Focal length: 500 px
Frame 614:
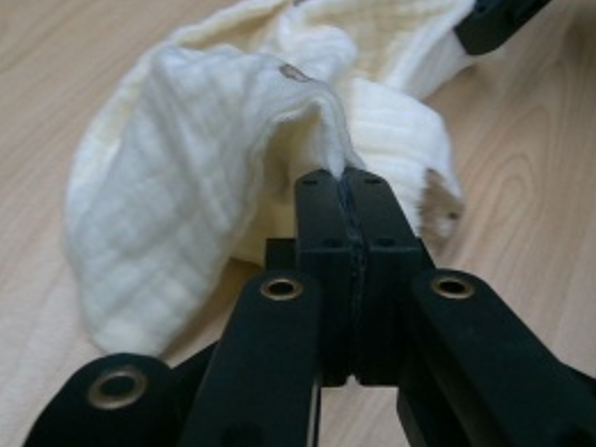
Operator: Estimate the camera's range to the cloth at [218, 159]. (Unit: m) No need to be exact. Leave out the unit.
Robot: 0.14
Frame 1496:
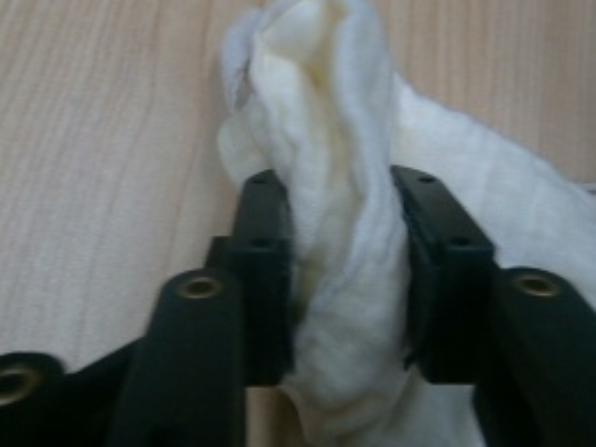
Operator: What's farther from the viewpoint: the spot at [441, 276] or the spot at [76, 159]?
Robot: spot at [76, 159]
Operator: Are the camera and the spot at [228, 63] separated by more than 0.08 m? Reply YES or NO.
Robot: YES.
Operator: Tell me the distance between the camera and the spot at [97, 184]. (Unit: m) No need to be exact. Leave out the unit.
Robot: 0.11
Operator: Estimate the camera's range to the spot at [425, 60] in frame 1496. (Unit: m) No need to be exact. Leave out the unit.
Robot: 0.13
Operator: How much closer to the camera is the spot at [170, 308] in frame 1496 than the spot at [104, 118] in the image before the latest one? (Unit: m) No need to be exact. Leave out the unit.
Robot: 0.13
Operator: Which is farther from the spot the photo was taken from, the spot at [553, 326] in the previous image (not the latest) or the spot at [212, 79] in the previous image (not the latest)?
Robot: spot at [553, 326] in the previous image (not the latest)
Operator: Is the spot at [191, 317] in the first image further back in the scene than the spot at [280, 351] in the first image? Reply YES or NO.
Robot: YES.
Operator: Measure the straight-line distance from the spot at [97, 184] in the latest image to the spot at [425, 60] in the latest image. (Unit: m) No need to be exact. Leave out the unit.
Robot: 0.09
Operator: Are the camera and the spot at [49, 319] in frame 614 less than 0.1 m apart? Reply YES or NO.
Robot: NO.
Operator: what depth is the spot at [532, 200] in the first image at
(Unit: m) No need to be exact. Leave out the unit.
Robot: 0.21
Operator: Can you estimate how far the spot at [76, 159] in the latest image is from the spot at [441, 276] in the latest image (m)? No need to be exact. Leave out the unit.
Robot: 0.09
